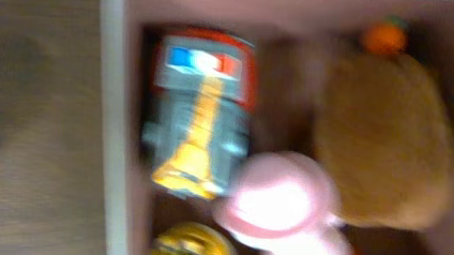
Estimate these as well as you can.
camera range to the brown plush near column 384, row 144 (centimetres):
18.8
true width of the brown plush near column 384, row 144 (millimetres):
76
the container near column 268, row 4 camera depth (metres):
0.193
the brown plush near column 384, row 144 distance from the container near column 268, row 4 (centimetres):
10.0
